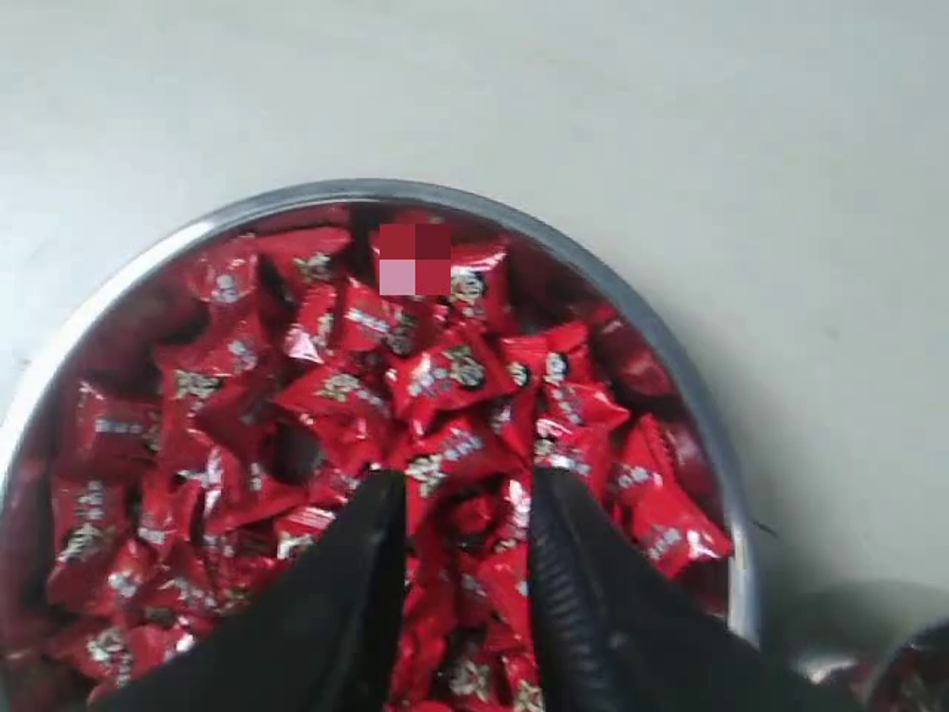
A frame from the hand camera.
* **in-plane offset from the tool axis to the steel bowl located at (555, 267) (metres; count right and up as positive):** [0.029, 0.006]
